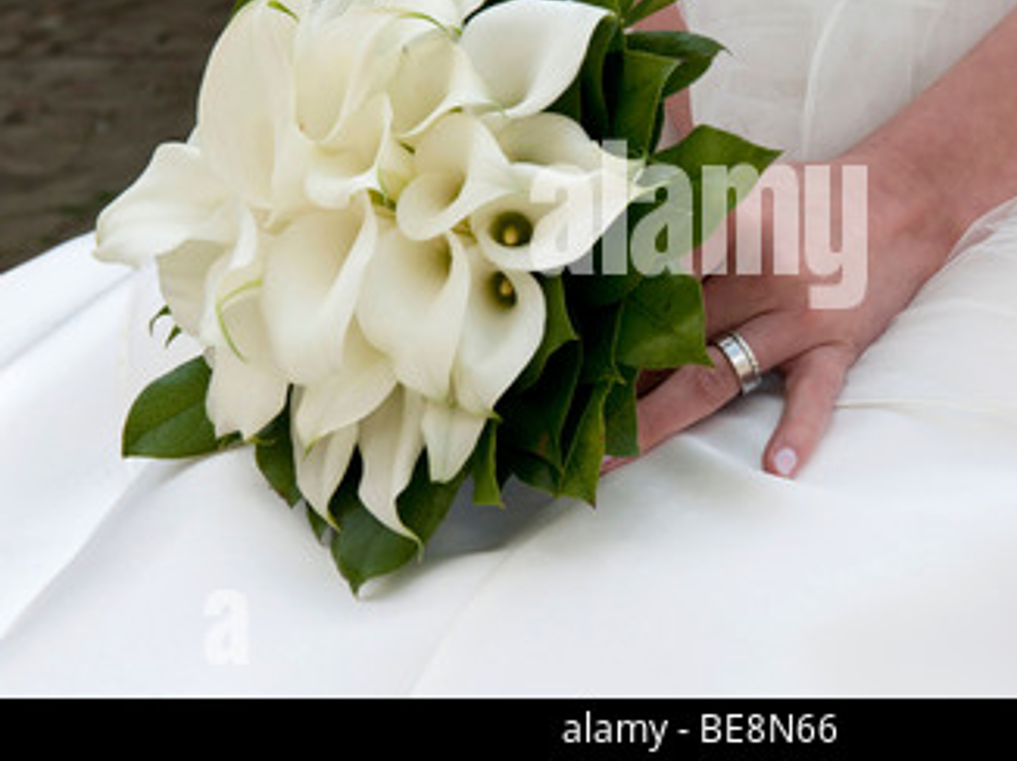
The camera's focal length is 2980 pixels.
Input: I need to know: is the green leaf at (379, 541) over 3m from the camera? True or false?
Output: False.
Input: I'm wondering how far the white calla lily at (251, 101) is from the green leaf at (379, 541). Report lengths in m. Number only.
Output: 0.19
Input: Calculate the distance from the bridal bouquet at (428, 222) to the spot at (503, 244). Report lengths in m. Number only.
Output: 0.04
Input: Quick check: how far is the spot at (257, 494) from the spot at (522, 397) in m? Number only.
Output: 0.15
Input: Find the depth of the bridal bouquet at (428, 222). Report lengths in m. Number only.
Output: 1.19
